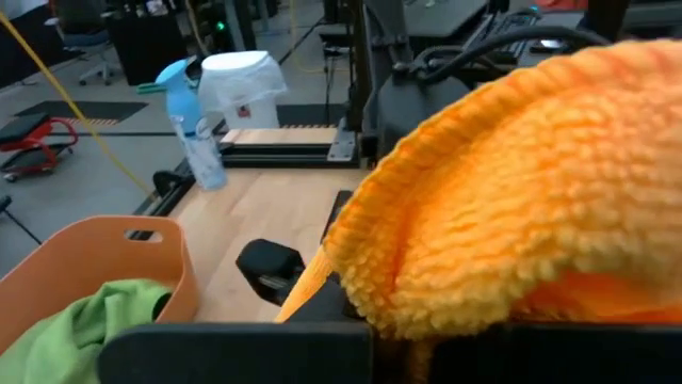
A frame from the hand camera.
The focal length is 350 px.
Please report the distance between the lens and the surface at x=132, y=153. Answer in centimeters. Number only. 295
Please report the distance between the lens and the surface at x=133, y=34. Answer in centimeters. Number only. 422
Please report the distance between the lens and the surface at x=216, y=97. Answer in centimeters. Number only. 257
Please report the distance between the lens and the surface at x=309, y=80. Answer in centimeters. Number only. 403
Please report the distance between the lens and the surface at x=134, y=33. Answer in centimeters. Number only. 422
